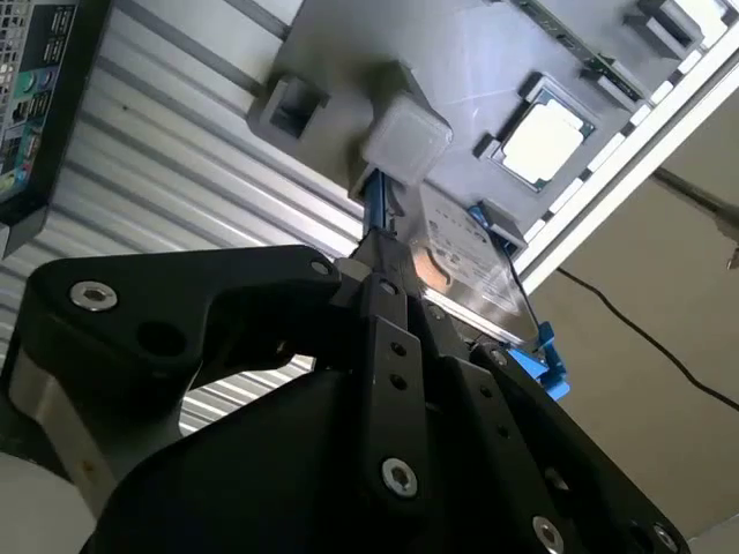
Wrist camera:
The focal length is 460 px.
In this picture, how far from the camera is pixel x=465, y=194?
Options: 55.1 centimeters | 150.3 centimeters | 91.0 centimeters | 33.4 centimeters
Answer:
33.4 centimeters
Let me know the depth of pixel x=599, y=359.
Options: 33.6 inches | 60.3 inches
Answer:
60.3 inches
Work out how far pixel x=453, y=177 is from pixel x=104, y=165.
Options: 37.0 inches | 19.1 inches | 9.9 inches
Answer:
9.9 inches
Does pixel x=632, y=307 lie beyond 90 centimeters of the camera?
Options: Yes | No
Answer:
Yes
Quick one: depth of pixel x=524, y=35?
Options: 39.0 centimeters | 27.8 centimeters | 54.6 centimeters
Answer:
27.8 centimeters
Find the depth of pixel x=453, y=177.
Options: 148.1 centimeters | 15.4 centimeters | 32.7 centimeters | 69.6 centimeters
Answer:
32.7 centimeters
